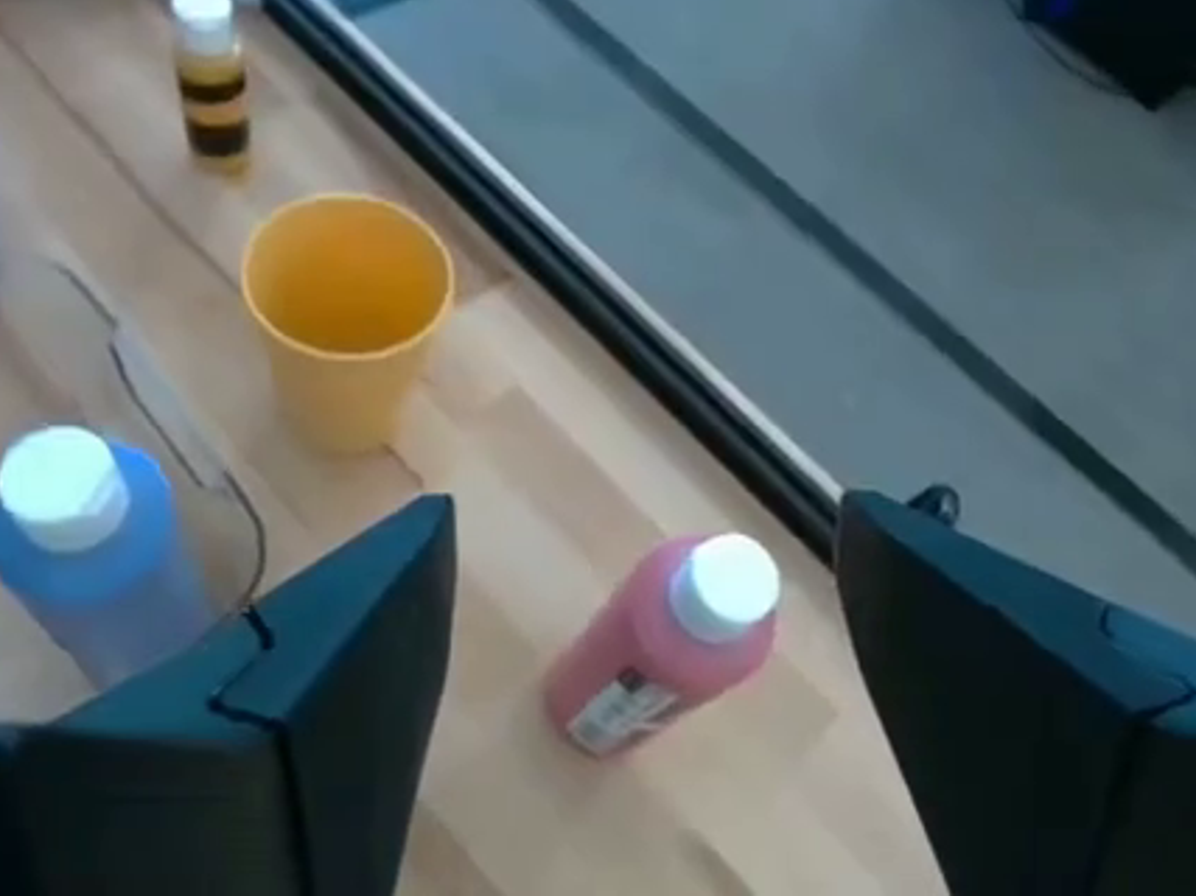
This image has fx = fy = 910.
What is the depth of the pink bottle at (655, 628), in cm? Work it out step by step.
Real size ≈ 4.6 cm
Edges: (626, 579), (701, 704)
Apparent size = √((701 - 626)² + (704 - 579)²) = 146 px
Depth = focal length × real size / apparent size = 910 × 4.6 / 146 = 28.7 cm
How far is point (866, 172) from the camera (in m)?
1.965
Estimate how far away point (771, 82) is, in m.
2.050
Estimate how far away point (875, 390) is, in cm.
164.8
